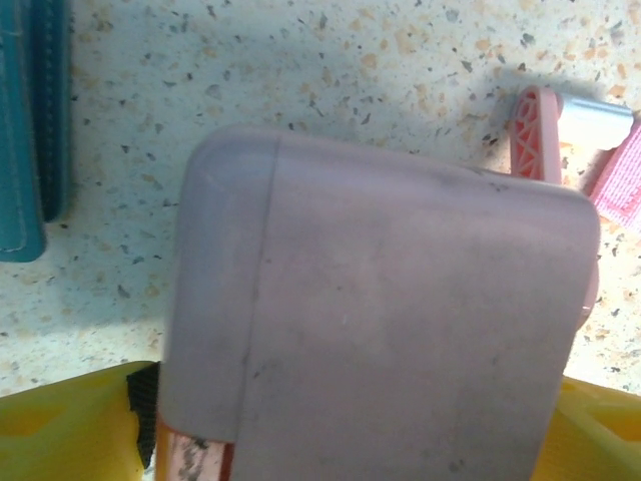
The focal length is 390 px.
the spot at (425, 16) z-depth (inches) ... 4
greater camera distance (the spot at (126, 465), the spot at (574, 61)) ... spot at (574, 61)
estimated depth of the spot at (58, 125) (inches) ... 4
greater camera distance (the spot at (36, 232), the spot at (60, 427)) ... spot at (36, 232)
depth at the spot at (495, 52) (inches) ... 4
